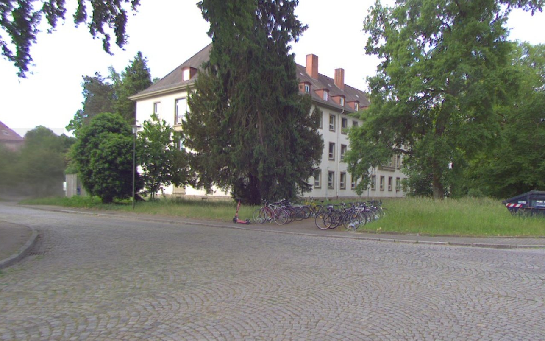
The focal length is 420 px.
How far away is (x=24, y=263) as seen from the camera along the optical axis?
355 inches

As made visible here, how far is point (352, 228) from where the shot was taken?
16957 mm

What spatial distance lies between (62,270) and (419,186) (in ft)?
136

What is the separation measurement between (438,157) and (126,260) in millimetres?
30012

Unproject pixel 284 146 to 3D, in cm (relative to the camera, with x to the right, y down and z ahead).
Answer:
(72, -137, 2600)

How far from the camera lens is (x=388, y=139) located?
123 feet

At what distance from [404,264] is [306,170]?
23122 mm

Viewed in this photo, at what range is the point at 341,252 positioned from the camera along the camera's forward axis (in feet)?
33.8

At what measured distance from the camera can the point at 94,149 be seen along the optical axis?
29.7m

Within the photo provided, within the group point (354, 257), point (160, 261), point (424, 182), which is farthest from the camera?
point (424, 182)

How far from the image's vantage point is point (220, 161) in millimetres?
25633

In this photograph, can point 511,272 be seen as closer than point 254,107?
Yes

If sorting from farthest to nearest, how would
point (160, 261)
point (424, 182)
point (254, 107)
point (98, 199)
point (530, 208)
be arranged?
point (424, 182), point (98, 199), point (254, 107), point (530, 208), point (160, 261)

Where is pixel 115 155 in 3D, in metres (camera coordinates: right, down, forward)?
(-10.80, -0.95, 29.38)

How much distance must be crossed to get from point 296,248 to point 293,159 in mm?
15814

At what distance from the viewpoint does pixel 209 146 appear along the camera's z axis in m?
26.9

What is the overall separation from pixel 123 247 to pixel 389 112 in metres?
27.8

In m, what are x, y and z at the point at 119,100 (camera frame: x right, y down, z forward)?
(-19.00, -8.28, 53.13)

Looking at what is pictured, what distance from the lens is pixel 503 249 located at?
11.0 m

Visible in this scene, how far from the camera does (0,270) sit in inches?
316

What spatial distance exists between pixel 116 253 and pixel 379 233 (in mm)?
9466

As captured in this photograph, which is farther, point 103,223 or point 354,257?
point 103,223

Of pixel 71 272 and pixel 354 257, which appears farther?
pixel 354 257
